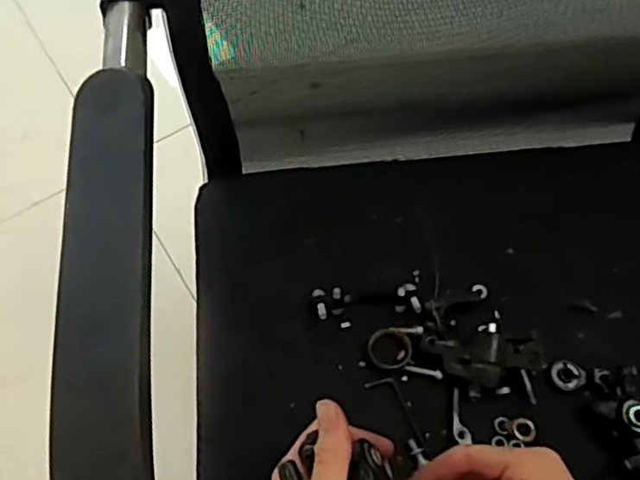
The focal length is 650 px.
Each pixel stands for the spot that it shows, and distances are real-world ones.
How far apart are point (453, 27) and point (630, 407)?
1.120 feet

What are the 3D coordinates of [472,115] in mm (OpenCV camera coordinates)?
(145, -121, 628)

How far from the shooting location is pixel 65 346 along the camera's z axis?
29.8 cm

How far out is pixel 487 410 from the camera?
489 mm

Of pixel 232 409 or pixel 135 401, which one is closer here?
pixel 135 401

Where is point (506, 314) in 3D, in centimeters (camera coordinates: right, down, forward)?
(14.5, 5.8, 52.3)

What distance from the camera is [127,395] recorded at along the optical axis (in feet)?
0.95

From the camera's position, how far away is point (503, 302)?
1.724ft

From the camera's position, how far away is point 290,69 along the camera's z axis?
1.931ft

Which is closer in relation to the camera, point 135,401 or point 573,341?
point 135,401

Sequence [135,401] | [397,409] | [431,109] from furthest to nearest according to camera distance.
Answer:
1. [431,109]
2. [397,409]
3. [135,401]

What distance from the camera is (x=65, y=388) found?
0.950ft

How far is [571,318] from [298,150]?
11.27 inches

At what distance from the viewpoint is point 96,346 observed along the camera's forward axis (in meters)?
0.30

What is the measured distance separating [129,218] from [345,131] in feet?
1.12

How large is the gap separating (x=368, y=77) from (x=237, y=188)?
6.29 inches

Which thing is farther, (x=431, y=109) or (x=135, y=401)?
(x=431, y=109)

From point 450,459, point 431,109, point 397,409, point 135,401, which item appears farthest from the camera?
point 431,109

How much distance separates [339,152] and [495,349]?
0.25 m

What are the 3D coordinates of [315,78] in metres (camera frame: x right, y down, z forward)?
(-0.006, -0.150, 0.597)

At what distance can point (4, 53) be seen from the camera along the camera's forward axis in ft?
4.38

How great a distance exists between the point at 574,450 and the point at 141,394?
1.057ft

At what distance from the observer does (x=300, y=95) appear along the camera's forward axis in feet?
1.98
